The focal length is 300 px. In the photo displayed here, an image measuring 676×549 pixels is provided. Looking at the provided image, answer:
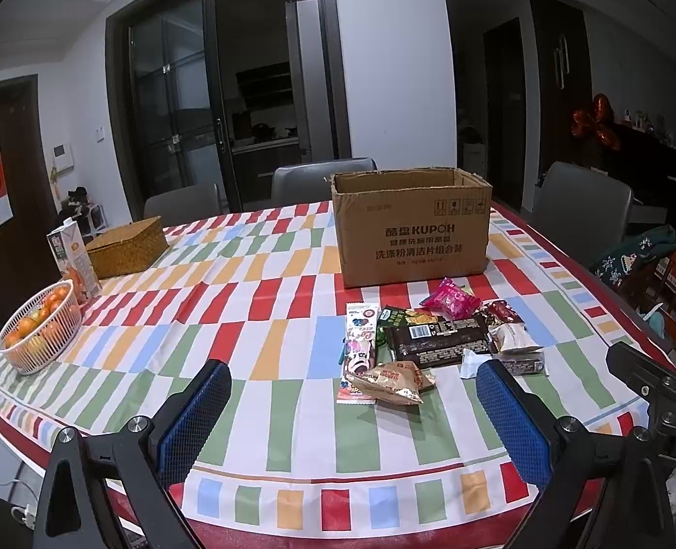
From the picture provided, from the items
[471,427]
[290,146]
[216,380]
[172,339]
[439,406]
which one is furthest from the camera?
[290,146]

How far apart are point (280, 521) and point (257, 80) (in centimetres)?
399.7

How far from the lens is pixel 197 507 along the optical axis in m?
0.181

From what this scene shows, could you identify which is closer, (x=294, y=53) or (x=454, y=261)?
(x=454, y=261)

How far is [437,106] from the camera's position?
1365 mm

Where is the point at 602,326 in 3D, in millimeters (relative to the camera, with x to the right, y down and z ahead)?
(376, 74, 296)

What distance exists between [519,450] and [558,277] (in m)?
0.483

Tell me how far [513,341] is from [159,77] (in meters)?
2.203

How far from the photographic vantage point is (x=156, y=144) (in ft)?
5.242

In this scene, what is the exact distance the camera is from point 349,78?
1316 millimetres

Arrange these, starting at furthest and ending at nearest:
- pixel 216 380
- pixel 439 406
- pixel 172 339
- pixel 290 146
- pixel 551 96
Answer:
1. pixel 290 146
2. pixel 551 96
3. pixel 172 339
4. pixel 439 406
5. pixel 216 380

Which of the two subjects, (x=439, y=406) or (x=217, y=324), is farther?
(x=217, y=324)

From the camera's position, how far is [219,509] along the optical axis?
182mm

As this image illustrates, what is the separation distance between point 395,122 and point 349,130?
0.827ft

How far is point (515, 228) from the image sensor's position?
1.962ft

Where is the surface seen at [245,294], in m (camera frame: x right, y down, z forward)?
(-0.155, 0.033, 0.485)

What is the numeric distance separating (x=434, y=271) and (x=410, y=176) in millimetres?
184

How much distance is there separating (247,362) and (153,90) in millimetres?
2023

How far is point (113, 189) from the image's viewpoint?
1.620 m

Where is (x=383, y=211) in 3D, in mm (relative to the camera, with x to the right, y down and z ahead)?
(61, -86, 396)

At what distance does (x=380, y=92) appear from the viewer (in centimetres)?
134.8

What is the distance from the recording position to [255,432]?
0.850ft

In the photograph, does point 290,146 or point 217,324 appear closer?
point 217,324
